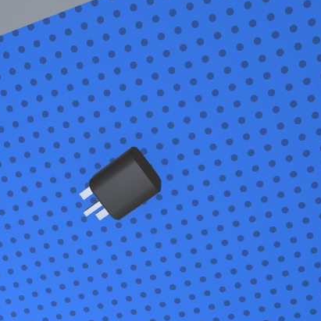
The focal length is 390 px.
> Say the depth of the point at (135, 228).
33.6cm.
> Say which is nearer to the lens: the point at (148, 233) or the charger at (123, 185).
The charger at (123, 185).
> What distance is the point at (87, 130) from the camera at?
32.1cm.
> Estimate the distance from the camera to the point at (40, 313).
35.3cm.
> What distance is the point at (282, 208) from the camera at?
33.0cm.
